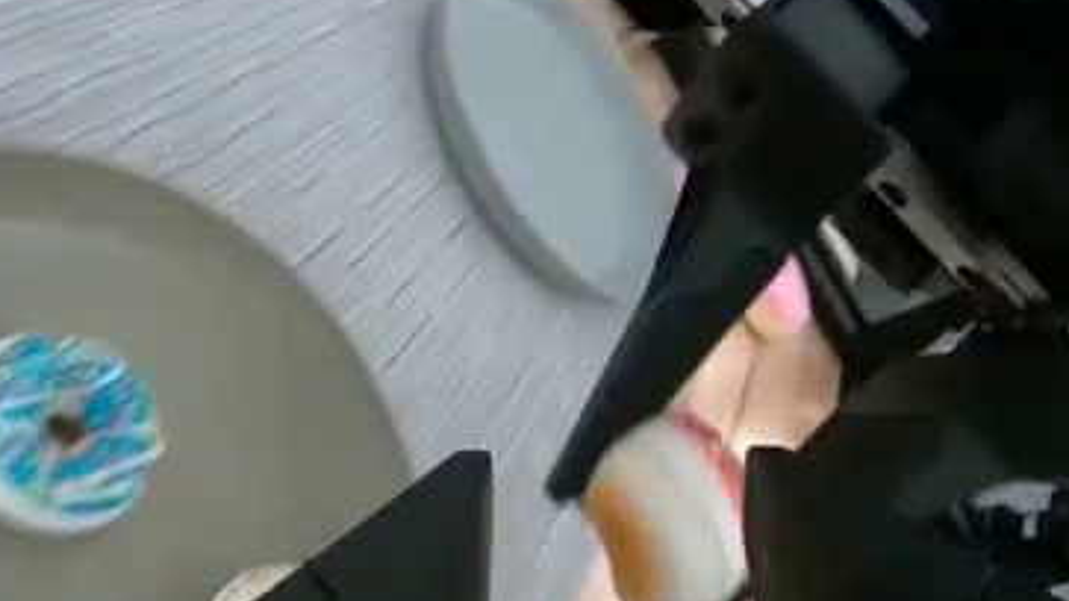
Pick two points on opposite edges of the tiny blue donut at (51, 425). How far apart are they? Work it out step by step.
True span ≈ 4.8 cm
Opposite edges: (55, 337), (55, 534)
Span in the image = 534 − 337 = 197 px
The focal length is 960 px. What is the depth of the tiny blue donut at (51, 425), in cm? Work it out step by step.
Depth = focal length × true span / span in the image = 960 × 4.8 / 197 = 23.4 cm
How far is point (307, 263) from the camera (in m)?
0.340
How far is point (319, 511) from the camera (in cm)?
29.4
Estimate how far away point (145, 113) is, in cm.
30.6
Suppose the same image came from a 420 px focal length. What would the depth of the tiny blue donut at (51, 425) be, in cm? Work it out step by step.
Depth = focal length × true span / span in the image = 420 × 4.8 / 197 = 10.2 cm
